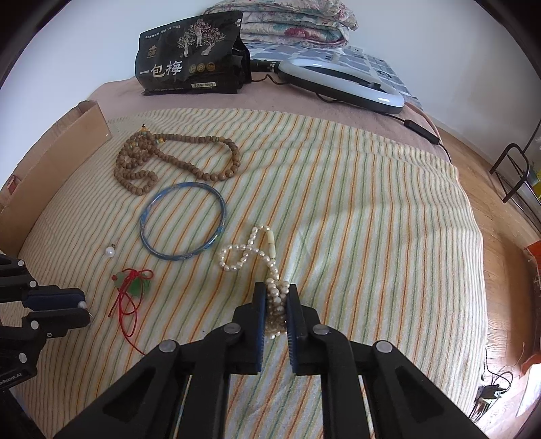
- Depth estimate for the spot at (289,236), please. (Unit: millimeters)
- around 140 mm
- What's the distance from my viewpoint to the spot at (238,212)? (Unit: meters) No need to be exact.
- around 0.15 m
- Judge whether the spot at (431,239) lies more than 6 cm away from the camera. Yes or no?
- yes
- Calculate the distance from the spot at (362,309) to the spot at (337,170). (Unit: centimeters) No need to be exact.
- around 12 cm
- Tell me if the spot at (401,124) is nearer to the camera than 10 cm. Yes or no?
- no
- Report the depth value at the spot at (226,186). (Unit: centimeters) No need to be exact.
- around 16 cm
